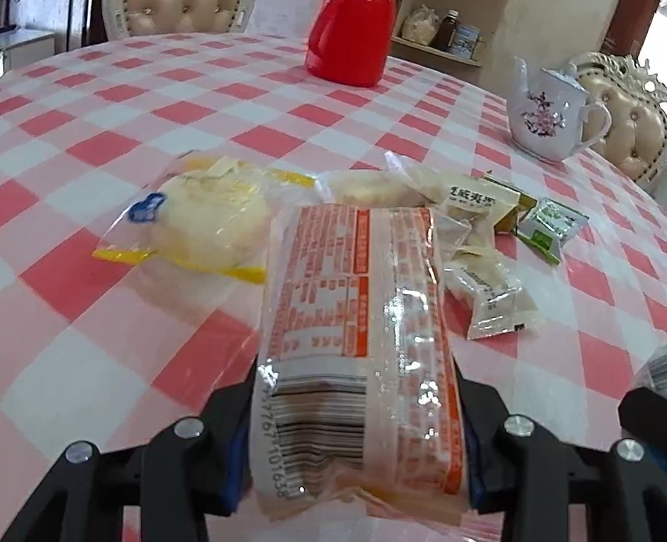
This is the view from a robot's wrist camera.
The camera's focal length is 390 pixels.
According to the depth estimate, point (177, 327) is 18.0 cm from the camera.
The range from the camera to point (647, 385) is 11.2 cm.
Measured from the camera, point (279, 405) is 8.2 cm away.
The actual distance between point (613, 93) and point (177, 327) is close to 148.6 cm.
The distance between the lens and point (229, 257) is 17.8 cm.
